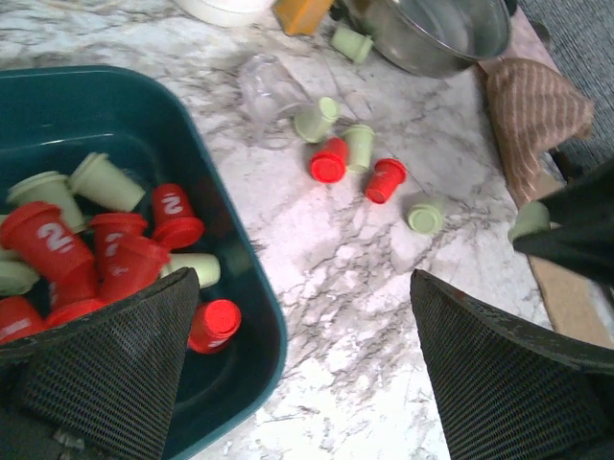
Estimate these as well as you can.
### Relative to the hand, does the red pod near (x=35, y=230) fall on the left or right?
left

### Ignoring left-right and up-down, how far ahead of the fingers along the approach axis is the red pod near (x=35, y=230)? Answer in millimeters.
49 mm

